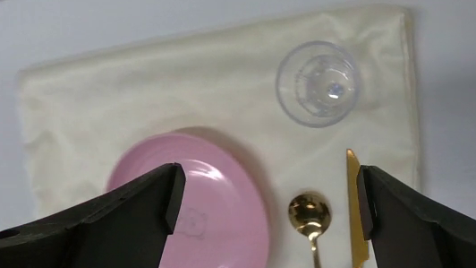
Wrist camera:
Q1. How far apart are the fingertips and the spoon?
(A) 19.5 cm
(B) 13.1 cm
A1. (A)

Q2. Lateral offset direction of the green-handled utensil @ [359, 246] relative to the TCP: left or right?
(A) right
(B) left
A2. (A)

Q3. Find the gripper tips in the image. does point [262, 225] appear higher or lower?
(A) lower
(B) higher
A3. (A)

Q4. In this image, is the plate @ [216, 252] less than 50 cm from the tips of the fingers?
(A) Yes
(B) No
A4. (A)

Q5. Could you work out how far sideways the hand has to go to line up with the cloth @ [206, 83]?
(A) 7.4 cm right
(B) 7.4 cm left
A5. (B)

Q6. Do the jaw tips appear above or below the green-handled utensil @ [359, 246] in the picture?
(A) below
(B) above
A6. (B)

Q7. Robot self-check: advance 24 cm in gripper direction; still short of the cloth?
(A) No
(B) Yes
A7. (A)

